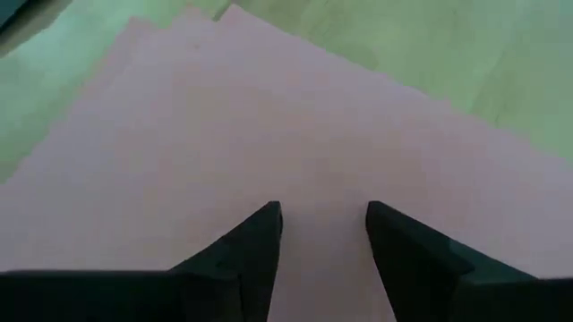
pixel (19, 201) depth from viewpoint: 0.117 meters
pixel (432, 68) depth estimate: 0.113 meters
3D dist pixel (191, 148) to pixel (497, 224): 0.115 meters
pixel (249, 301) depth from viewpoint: 0.059 meters
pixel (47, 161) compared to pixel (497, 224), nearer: pixel (497, 224)
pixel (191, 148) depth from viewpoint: 0.117 meters
